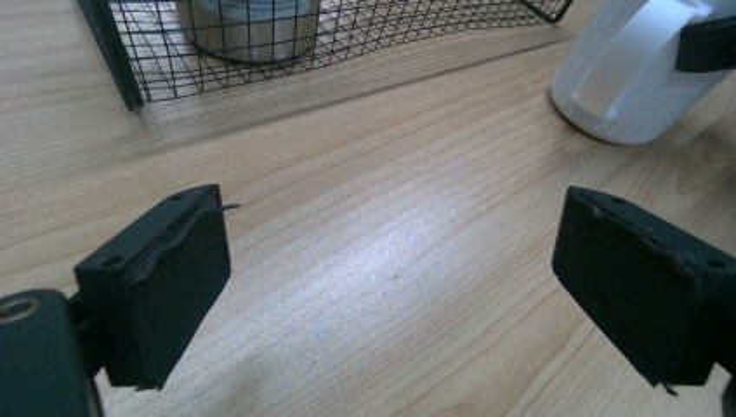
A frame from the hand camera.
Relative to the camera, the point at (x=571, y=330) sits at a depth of one hundred sixty-five millimetres.
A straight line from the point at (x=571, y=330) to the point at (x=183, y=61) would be two hundred forty-eight millimetres long.
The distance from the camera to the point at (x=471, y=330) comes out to one hundred fifty-six millimetres.
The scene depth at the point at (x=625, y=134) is two hundred forty-four millimetres.
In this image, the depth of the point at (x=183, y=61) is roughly two hundred eighteen millimetres.
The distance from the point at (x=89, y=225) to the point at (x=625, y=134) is three hundred two millimetres.
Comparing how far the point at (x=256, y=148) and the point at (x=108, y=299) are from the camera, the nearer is the point at (x=108, y=299).
